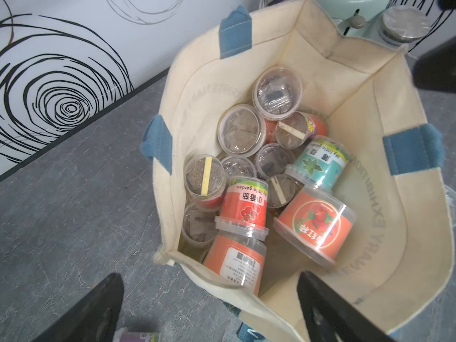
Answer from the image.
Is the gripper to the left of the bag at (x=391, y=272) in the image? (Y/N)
Y.

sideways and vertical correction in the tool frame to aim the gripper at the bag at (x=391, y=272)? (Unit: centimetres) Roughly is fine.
Right: 17 cm, then down: 7 cm.

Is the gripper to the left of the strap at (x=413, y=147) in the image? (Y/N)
Y.

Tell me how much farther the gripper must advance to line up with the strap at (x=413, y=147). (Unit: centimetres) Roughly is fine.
~10 cm.

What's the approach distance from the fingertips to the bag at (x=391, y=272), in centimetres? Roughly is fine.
~6 cm.

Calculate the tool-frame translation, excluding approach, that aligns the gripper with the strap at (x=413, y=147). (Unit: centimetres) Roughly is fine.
Right: 19 cm, then up: 3 cm.

